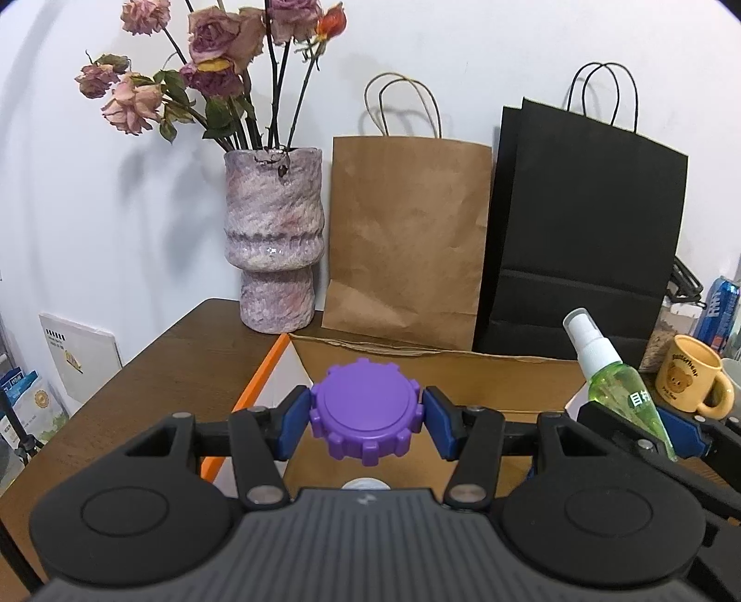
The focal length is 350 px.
Q: If a tool must reach the purple-rimmed round cap at (x=366, y=410) from the side facing the white cap at (x=595, y=352), is that left or right, from the camera's view?
A: right
Q: Sweeping across the picture rightward, which of the white cap at (x=595, y=352) or the purple-rimmed round cap at (x=366, y=410) gets touched first?
A: the purple-rimmed round cap
Q: Would a depth camera at this viewpoint give the pink vase a greater depth reading than the white cap at (x=595, y=352)?
A: yes
Q: If the ratio of the length of the pink vase to the length of the purple-rimmed round cap at (x=366, y=410) were reported as greater than 1, would that be an error?
A: no
Q: Would the NumPy slice img[:, :img.shape[1] // 2] include the part of the black paper bag at (x=587, y=197)?
A: no
Q: Which would take fewer copies to span the length of a table: the pink vase or the purple-rimmed round cap at (x=366, y=410)?
A: the pink vase
